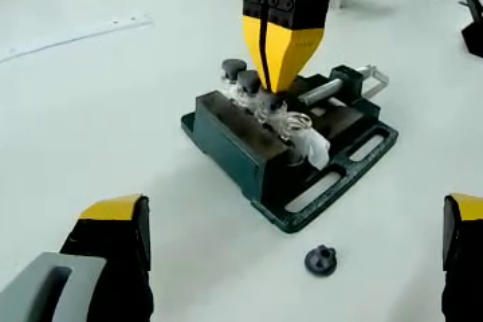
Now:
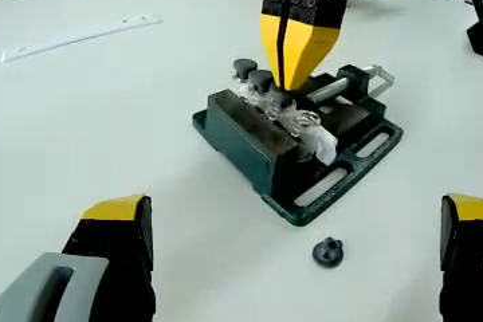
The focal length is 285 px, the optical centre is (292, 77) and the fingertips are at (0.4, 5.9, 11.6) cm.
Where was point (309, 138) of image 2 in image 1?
[300, 142]
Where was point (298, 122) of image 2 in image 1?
[288, 125]
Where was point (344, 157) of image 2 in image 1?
[337, 161]
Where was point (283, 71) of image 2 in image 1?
[268, 73]
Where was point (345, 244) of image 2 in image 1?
[339, 252]
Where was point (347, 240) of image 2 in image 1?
[340, 247]
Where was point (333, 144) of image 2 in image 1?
[325, 147]
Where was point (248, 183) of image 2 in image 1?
[237, 188]
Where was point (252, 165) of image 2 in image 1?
[241, 170]
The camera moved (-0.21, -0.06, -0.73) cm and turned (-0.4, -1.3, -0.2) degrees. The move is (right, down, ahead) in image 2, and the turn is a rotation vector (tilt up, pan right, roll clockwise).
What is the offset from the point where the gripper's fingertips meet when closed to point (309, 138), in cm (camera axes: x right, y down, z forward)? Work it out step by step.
Same point in image 1: (300, 142)
Lens distortion: small
Without the rotation = (300, 142) rotated by (0.4, 1.3, 0.2) degrees = (306, 140)
Parallax in x = 306 - 309 = -3 px, too small to triangulate
Estimated depth ≈ 18.1 cm
Right of the camera = (x - centre x) × depth / focal length = (309 - 292) × 18.1 / 285 = 1.1 cm
Down from the camera = (y - centre y) × depth / focal length = (138 - 77) × 18.1 / 285 = 3.9 cm
Offset = (right, down, depth) - fingertips = (1.1, 3.9, 18.1) - (0.4, 5.9, 11.6) = (0.7, -2.0, 6.5) cm
Between the fingers? no
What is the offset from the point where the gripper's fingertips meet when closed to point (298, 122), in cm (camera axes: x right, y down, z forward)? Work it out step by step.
Same point in image 1: (288, 125)
Lens distortion: small
Without the rotation = (288, 125) rotated by (0.4, 1.3, 0.2) degrees = (294, 123)
Parallax in x = 294 - 298 = -4 px, too small to triangulate
Estimated depth ≈ 18.4 cm
Right of the camera = (x - centre x) × depth / focal length = (298 - 292) × 18.4 / 285 = 0.4 cm
Down from the camera = (y - centre y) × depth / focal length = (122 - 77) × 18.4 / 285 = 2.9 cm
Offset = (right, down, depth) - fingertips = (0.4, 2.9, 18.4) - (0.4, 5.9, 11.6) = (0.0, -3.0, 6.8) cm
Between the fingers? no
